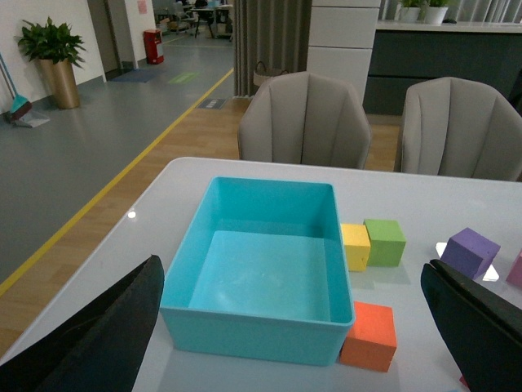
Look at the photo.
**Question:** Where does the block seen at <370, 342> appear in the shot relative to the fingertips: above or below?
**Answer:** Below.

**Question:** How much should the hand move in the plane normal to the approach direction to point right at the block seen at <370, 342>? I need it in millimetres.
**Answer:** 126 millimetres to the right, 280 millimetres down.

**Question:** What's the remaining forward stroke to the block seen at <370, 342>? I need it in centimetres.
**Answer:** 17.9 centimetres.

